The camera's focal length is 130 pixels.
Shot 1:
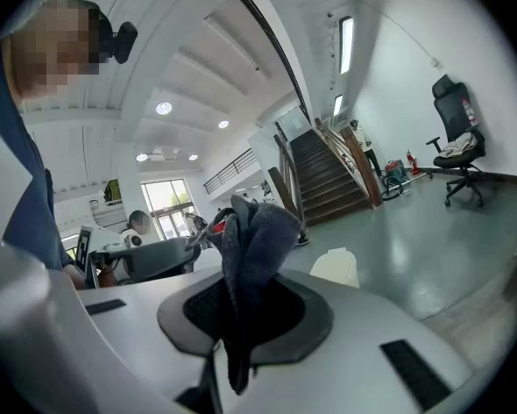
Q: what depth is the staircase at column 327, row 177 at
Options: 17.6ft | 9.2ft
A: 9.2ft
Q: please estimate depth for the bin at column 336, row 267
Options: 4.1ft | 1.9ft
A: 1.9ft
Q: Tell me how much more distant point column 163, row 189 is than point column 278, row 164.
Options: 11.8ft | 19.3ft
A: 11.8ft
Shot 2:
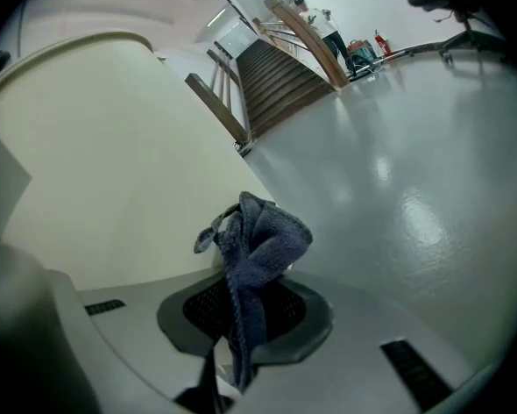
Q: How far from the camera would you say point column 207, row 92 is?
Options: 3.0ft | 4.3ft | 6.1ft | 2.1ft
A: 4.3ft
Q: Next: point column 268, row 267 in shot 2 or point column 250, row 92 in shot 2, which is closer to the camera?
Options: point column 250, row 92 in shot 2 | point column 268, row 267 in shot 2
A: point column 268, row 267 in shot 2
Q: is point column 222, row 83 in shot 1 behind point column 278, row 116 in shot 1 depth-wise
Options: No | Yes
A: No
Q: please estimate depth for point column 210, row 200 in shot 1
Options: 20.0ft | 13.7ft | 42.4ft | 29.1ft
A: 29.1ft
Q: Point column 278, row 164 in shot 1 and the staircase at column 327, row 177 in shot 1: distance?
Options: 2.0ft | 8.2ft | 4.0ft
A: 4.0ft
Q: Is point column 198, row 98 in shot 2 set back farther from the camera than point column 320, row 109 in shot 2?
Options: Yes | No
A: Yes
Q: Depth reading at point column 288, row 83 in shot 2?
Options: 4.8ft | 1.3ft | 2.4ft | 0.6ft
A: 4.8ft
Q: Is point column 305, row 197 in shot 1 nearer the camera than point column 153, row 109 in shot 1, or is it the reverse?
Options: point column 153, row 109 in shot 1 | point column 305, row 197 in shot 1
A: point column 305, row 197 in shot 1
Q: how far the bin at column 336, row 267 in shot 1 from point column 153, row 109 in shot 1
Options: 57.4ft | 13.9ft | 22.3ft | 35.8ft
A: 22.3ft
